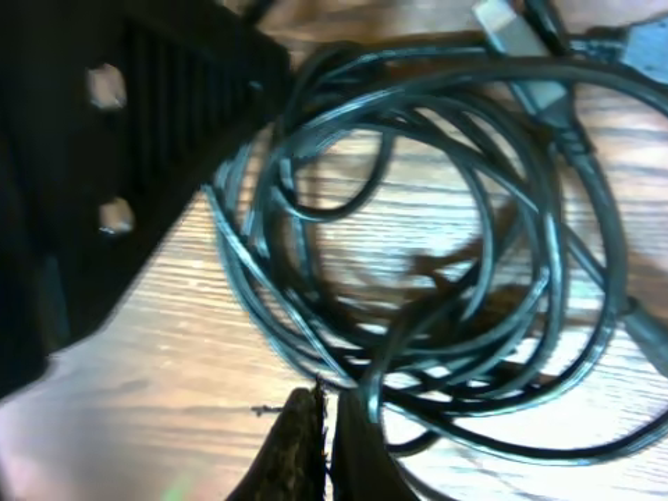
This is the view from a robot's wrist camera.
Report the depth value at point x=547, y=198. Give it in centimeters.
In camera coordinates, point x=547, y=198 has a depth of 12 centimeters.
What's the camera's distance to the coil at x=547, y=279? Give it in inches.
From where the picture was taken, the coil at x=547, y=279 is about 5 inches away.
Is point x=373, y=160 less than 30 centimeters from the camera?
yes
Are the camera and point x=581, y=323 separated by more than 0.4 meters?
no
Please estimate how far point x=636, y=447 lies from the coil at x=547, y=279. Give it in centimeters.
In the real scene, point x=636, y=447 and the coil at x=547, y=279 are separated by 8 centimeters, point to point.
